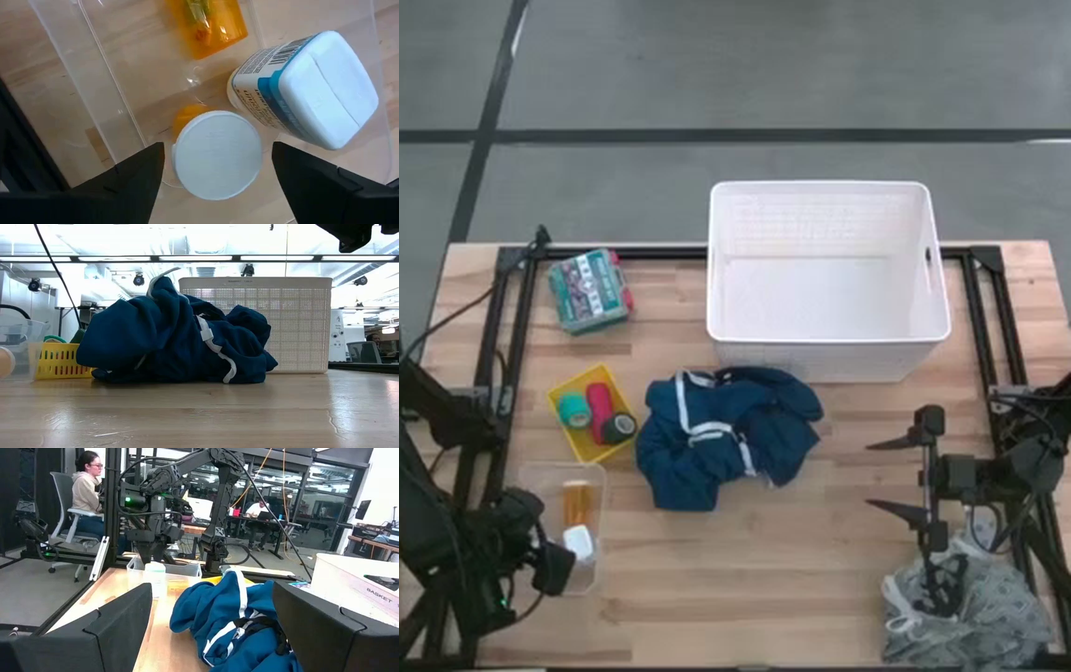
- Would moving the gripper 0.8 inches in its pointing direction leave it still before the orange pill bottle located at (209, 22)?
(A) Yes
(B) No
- A
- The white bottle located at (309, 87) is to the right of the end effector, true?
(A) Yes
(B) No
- A
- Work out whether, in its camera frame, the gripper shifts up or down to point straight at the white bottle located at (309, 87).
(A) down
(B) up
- B
